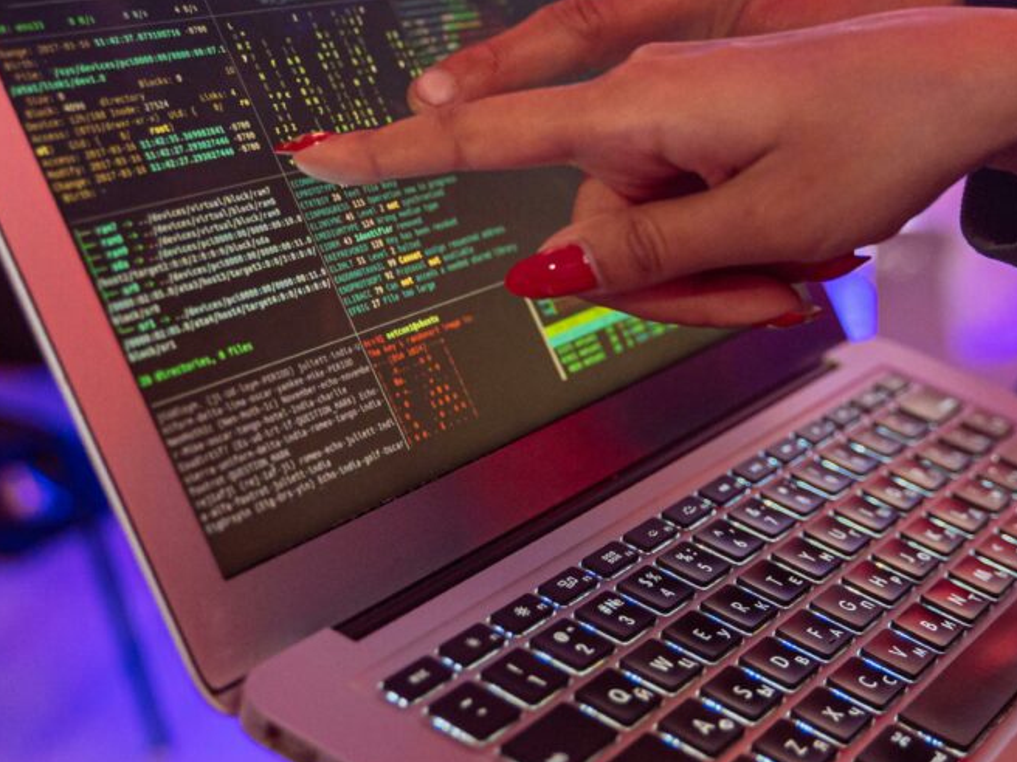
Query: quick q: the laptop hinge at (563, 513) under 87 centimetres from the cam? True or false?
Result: True.
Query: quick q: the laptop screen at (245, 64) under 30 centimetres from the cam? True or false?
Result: False.
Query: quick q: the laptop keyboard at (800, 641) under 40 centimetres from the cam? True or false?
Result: False.
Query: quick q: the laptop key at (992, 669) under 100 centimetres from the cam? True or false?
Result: True.
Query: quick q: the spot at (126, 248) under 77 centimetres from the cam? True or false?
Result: True.
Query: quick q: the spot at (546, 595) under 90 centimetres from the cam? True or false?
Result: True.
